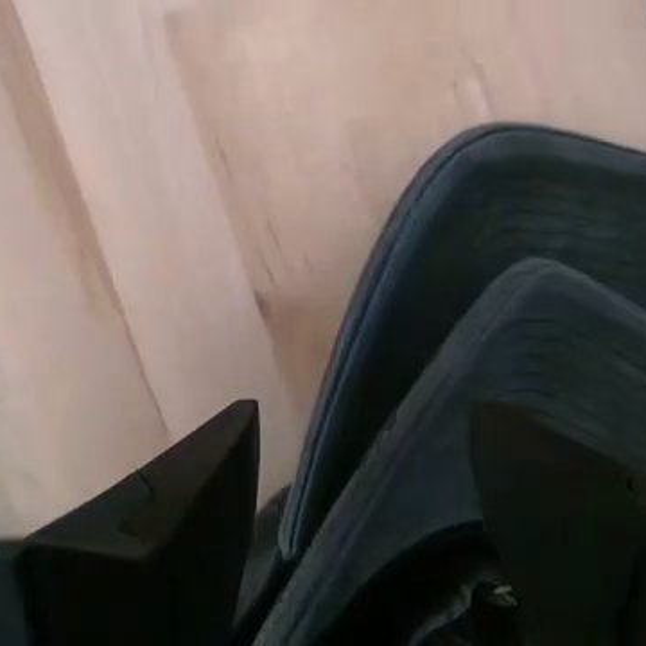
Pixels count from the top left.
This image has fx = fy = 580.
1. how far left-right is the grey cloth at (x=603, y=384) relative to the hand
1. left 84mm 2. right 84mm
2.
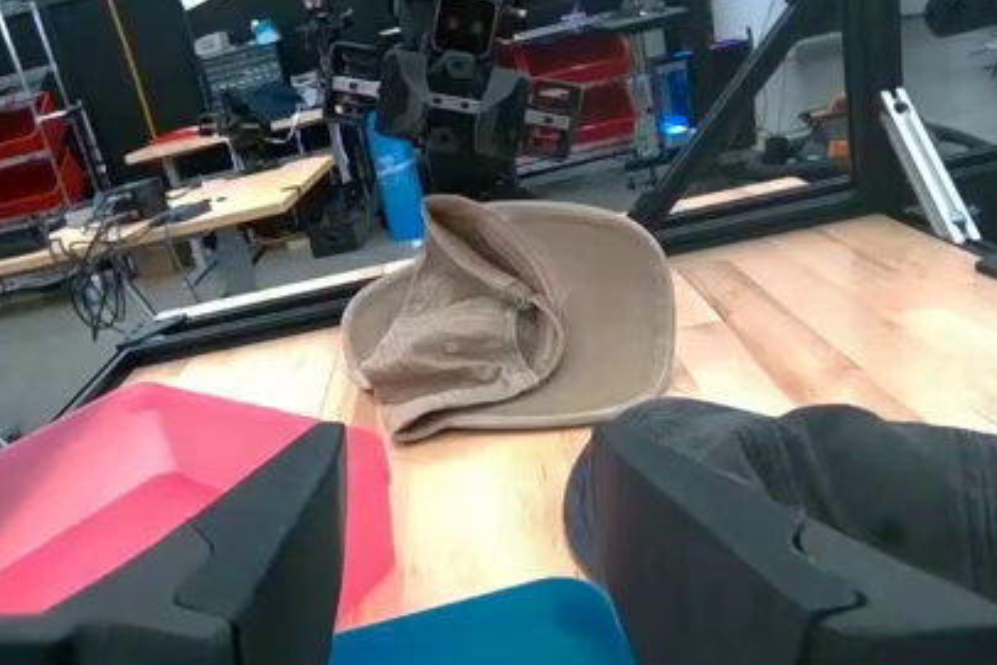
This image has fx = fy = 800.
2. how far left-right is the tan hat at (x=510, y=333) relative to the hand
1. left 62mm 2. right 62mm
2.
